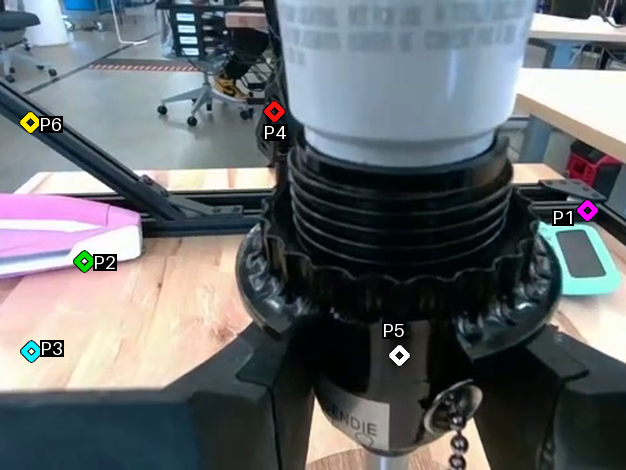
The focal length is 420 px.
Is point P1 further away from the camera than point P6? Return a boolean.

true

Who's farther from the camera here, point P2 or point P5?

point P2

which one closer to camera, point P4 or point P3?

point P3

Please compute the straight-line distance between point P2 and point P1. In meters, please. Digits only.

0.566

